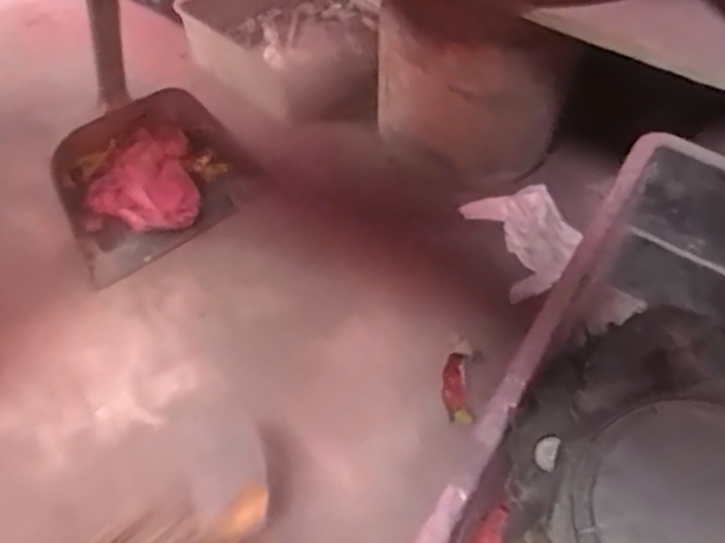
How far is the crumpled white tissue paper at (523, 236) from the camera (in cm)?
95.2
